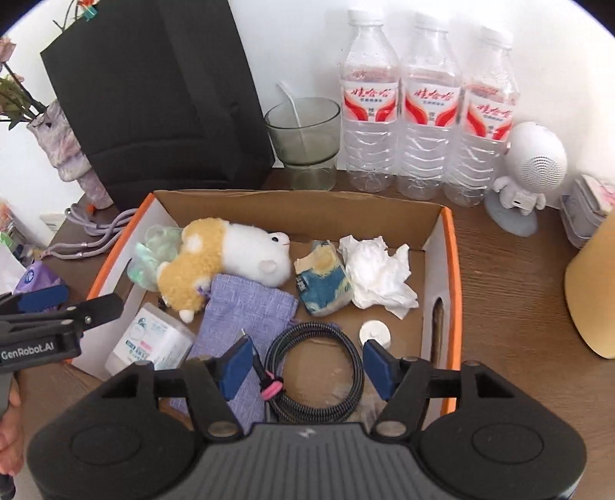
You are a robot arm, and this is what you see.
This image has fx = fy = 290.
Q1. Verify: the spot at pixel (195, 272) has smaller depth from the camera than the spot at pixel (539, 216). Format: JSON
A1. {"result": true}

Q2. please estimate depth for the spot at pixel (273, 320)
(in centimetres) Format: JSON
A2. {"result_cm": 25.5}

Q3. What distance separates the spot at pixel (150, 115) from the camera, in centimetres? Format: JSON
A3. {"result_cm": 23.5}

